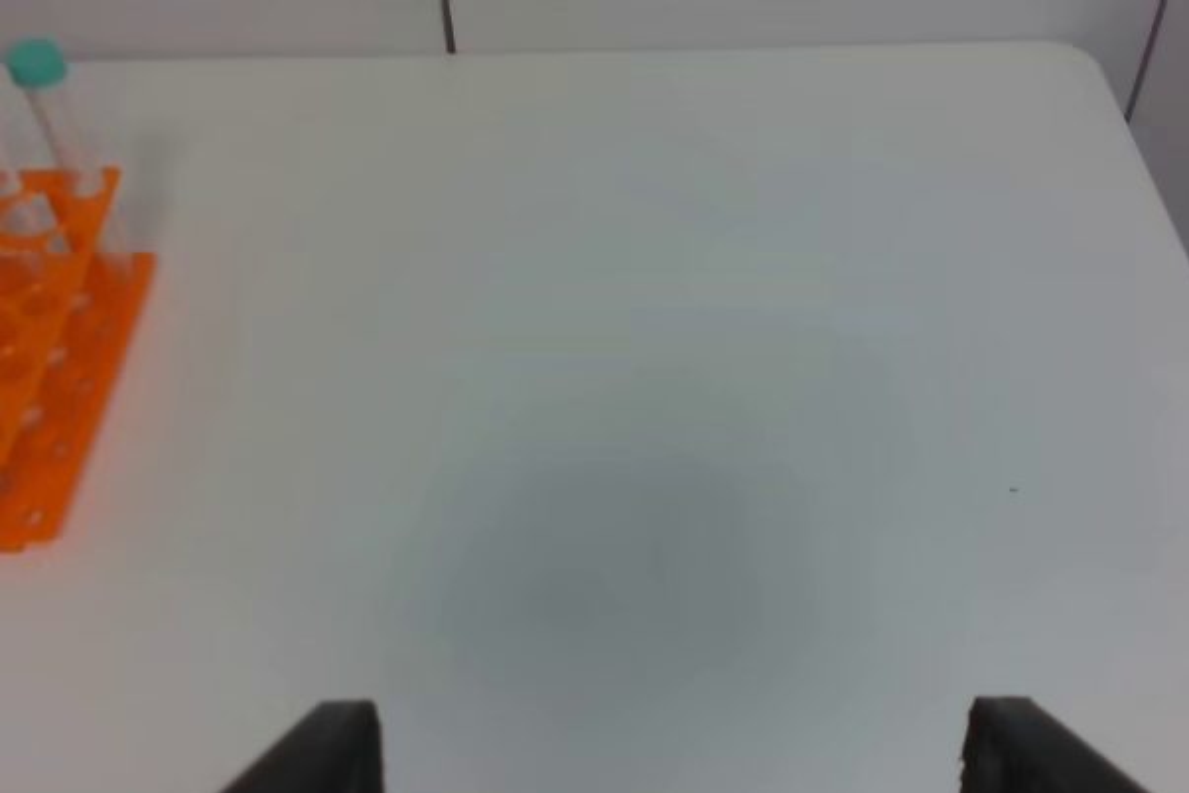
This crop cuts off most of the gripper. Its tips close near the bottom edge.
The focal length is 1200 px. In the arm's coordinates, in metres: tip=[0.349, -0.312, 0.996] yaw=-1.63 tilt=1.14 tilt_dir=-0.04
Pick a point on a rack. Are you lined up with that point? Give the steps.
Rack: at (50, 377)
Where the gripper would land if lowered straight down: below the image
Error right in the image ≈ -0.230 m
Error up in the image ≈ 0.299 m
Image right, in the arm's axes = (cos(yaw), sin(yaw)) = (cos(-1.63), sin(-1.63)) = (-0.059, -0.998)
Image up, in the arm's axes = (-sin(yaw), cos(yaw)) = (0.998, -0.059)
Move = error right × image right + error up × image up = -0.230 × (-0.059, -0.998) + 0.299 × (0.998, -0.059) = (0.312, 0.212) m
New position = tip + move = (0.349, -0.312) + (0.312, 0.212) = (0.661, -0.100) m
Length of the move = √(0.312² + 0.212²) = 0.377 m
Lined up (within 0.02 m)? 0.377 ≥ 0.02, so no
